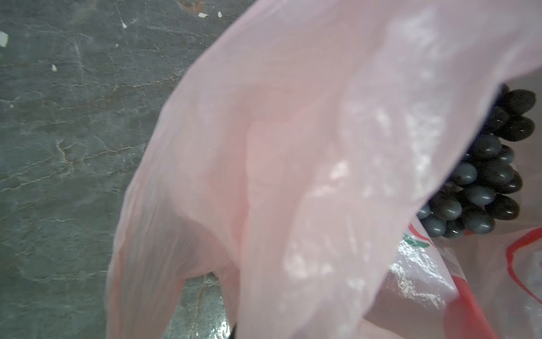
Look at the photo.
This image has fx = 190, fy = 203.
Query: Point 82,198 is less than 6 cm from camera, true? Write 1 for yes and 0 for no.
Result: 0
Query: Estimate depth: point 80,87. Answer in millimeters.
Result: 131 mm.
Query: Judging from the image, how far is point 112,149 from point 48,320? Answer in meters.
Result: 0.096 m.
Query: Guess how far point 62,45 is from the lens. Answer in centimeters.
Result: 13.3 cm.
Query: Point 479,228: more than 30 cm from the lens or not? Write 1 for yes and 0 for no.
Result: 0
